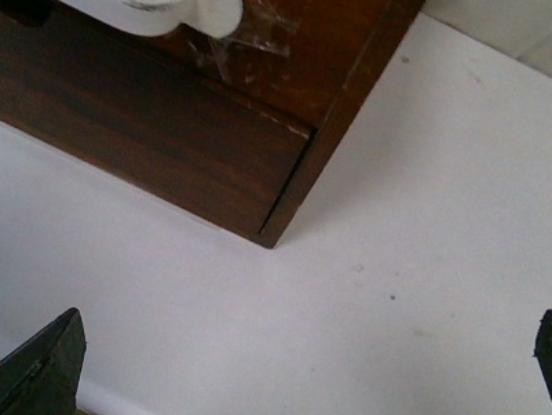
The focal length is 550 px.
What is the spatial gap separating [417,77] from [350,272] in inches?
9.44

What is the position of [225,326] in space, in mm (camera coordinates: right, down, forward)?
(-31, 71, 331)

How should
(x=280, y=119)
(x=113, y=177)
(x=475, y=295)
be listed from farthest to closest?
(x=475, y=295), (x=113, y=177), (x=280, y=119)

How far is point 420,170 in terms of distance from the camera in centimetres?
46.2

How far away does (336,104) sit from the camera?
252 mm

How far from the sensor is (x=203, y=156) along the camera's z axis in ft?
1.008

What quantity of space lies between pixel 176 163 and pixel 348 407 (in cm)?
17.7

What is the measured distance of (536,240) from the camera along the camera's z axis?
45.9 centimetres

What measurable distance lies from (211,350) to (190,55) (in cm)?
16.7

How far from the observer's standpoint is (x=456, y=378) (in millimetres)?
362

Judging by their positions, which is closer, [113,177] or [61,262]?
[61,262]

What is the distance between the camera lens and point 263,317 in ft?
1.122

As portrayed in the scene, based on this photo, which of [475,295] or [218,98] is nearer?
[218,98]

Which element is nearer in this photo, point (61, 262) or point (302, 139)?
point (302, 139)

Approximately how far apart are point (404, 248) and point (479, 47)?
0.298 metres

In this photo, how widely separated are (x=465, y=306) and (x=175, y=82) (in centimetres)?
26.2

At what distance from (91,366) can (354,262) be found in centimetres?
18.7

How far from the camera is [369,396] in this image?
336 millimetres

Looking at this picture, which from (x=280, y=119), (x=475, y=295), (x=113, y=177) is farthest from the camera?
(x=475, y=295)

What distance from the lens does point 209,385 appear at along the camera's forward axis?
308 mm

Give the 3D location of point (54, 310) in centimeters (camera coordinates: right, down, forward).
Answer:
(-12.5, 5.8, 30.3)

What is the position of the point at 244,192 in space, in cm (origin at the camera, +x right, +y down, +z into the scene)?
(-1.9, -0.9, 32.1)

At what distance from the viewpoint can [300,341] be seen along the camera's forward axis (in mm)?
341
